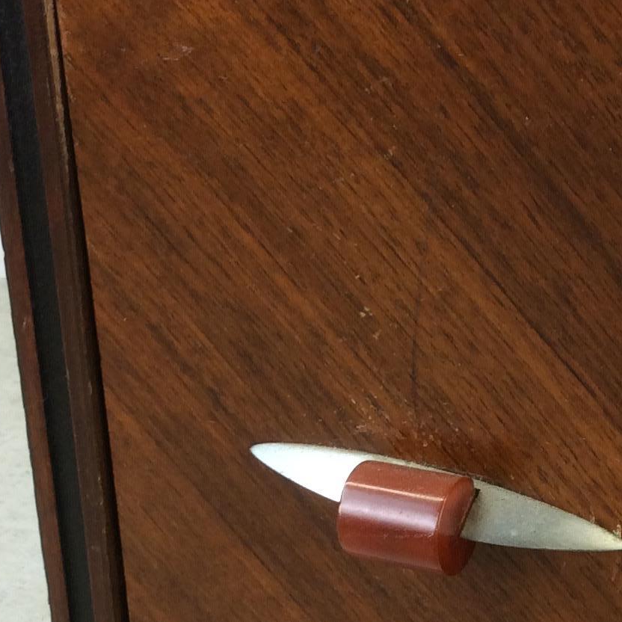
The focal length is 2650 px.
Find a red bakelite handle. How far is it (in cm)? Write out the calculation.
Pixel: (406, 516)
Edges: (338, 502), (462, 526)
Size in pixels = √((462 − 338)² + (526 − 502)²) = 126 px
Real size ≈ 2.6 cm
Depth = focal length × real size ÷ size in pixels = 2650 × 2.6 ÷ 126 = 54.7 cm
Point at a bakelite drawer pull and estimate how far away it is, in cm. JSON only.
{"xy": [427, 510], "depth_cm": 54.8}
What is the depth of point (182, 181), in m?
0.565
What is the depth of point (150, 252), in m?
0.577
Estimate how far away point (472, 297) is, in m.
0.543
